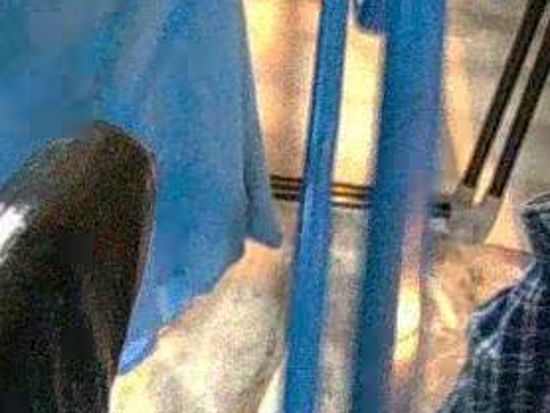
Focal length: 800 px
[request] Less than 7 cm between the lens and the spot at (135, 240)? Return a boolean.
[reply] False
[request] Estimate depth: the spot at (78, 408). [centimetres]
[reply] The depth is 8.1 cm.
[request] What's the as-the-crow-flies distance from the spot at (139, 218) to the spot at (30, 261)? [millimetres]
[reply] It comes to 28 mm.
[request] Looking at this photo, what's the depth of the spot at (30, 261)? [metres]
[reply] Looks like 0.071 m.
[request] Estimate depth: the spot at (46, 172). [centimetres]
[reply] 8.5 cm.
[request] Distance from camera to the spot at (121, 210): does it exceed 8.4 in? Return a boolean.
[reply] False
